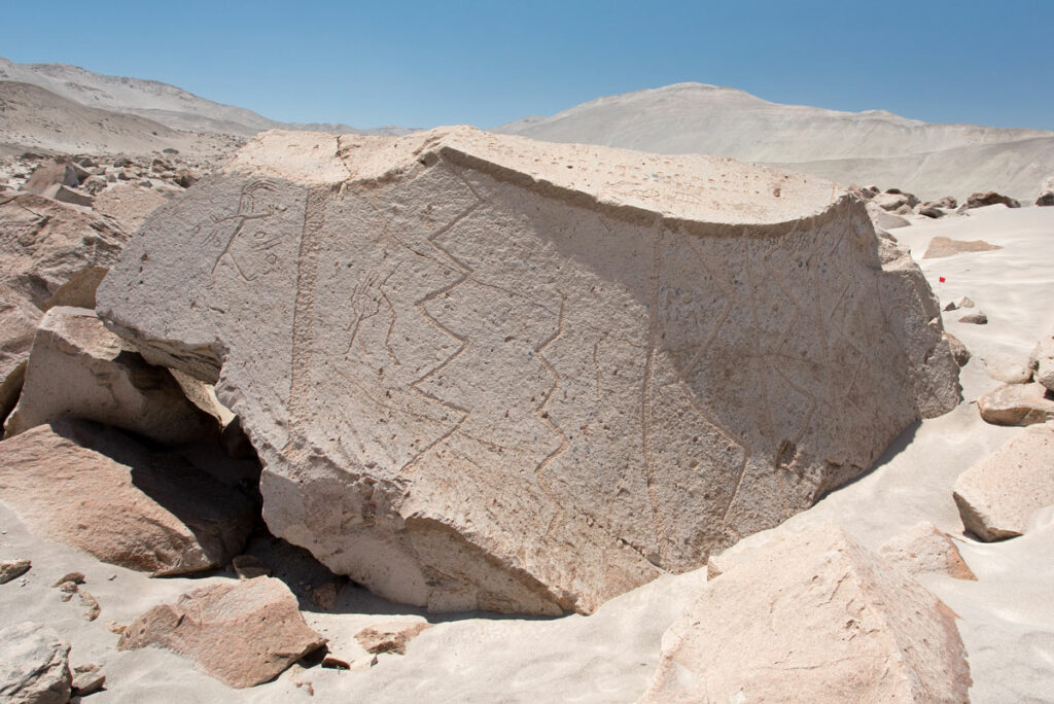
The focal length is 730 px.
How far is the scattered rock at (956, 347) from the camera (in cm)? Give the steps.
Edges: (944, 331), (964, 365)
True size ≈ 18.7 cm
Apparent size = sqrt((964 - 944)^2 + (365 - 331)^2) = 39 px
Depth = focal length * true size / apparent size = 730 * 18.7 / 39 = 350.0 cm
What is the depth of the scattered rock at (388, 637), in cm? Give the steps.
Edges: (356, 633), (426, 628)
True size ≈ 21.1 cm
Apparent size = sqrt((426 - 356)^2 + (633 - 628)^2) = 70 px
Depth = focal length * true size / apparent size = 730 * 21.1 / 70 = 220.0 cm
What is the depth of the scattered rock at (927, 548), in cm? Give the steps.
Edges: (901, 533), (974, 581)
True size ≈ 24.3 cm
Apparent size = sqrt((974 - 901)^2 + (581 - 533)^2) = 87 px
Depth = focal length * true size / apparent size = 730 * 24.3 / 87 = 203.9 cm
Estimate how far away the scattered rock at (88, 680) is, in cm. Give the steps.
Edges: (72, 680), (106, 680)
True size ≈ 8.8 cm
Apparent size = 106 - 72 = 34 px
Depth = focal length * true size / apparent size = 730 * 8.8 / 34 = 188.9 cm
